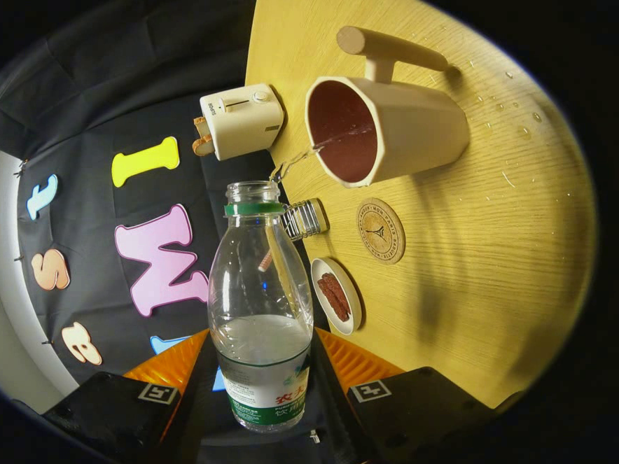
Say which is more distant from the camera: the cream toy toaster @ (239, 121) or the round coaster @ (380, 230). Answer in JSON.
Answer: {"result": "cream toy toaster"}
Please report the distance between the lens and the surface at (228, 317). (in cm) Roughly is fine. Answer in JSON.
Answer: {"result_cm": 10}
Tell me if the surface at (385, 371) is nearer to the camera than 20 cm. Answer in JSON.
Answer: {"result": true}
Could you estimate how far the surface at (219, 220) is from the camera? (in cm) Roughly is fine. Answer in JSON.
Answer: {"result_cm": 66}
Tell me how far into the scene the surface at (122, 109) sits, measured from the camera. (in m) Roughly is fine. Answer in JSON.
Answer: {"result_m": 0.60}
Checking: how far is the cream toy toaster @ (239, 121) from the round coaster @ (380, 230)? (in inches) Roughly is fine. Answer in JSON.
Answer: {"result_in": 13}
